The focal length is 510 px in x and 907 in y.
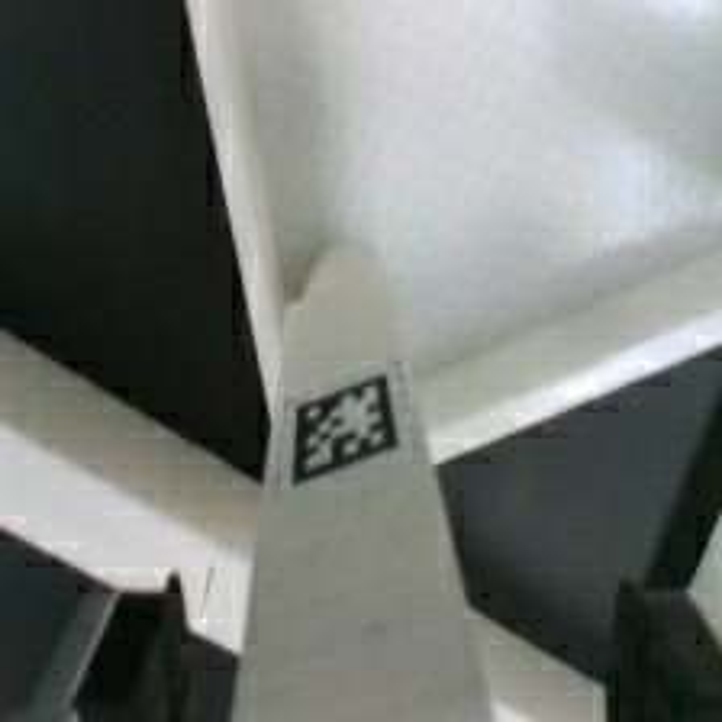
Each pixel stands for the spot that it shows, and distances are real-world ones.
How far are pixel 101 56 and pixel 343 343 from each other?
98 millimetres

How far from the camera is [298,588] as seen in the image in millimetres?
73

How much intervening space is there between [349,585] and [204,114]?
0.120 m

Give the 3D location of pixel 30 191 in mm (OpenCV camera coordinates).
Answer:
(-109, -30, 165)

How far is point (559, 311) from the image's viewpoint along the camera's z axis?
0.600 ft

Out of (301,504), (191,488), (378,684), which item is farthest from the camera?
(191,488)

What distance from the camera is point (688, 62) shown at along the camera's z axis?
0.553 ft

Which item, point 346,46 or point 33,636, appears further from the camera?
point 33,636

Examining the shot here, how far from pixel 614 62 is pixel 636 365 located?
5.7 cm

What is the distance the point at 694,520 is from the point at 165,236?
0.210 meters

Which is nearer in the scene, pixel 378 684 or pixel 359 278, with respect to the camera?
pixel 378 684

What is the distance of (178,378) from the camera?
0.591ft

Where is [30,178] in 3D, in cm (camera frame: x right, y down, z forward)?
(-10.8, -3.2, 16.4)

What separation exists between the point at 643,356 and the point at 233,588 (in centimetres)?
14.4

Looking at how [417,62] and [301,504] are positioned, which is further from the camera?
[417,62]

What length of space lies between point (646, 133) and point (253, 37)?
0.429 feet

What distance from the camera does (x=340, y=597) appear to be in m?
0.070

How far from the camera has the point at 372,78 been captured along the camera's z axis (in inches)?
6.40

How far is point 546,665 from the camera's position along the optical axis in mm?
203

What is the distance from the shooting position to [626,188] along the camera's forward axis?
176mm

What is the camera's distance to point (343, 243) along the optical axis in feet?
0.564

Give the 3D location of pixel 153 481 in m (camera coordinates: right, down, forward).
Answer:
(-0.069, 0.023, 0.166)

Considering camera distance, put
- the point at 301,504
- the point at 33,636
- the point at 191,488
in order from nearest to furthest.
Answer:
the point at 301,504
the point at 191,488
the point at 33,636
